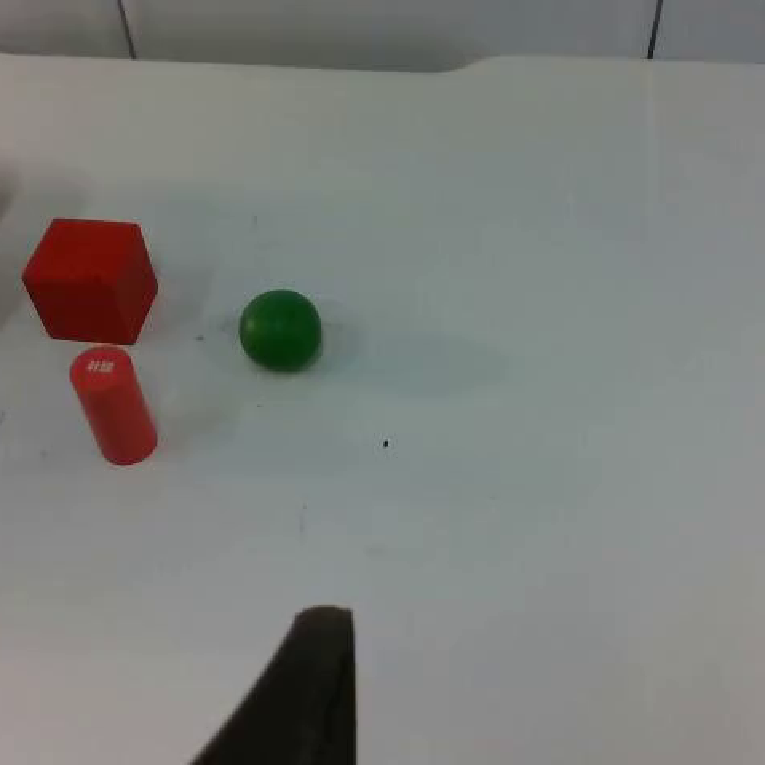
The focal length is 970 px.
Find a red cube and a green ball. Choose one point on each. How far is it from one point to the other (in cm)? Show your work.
Red cube: at (90, 281), depth ≈ 50.6 cm
Green ball: at (278, 329), depth ≈ 49.9 cm
Difference across the image ≈ 10.1 cm
Depth difference = 50.6 − 49.9 = 0.7 cm
Straight-line distance = √(difference across the image² + depth difference²) = √(10.1² + 0.7²) = 10.1 cm
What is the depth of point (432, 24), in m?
0.722
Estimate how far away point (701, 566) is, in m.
0.441
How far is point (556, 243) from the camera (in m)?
0.589
